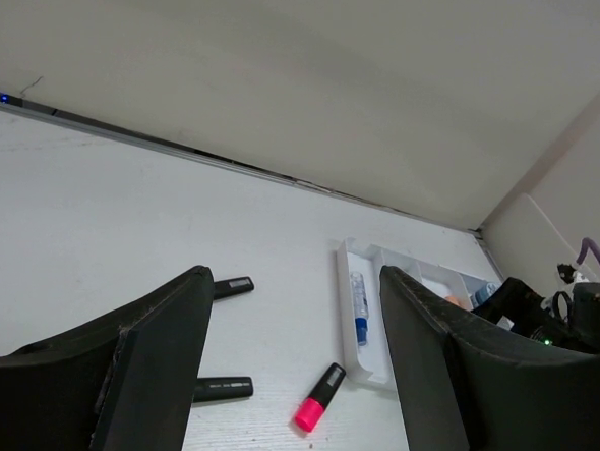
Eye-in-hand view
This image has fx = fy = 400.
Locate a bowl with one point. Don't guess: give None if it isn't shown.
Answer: None
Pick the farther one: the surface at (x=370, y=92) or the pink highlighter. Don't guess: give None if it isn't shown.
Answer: The surface at (x=370, y=92)
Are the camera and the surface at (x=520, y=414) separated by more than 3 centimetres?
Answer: Yes
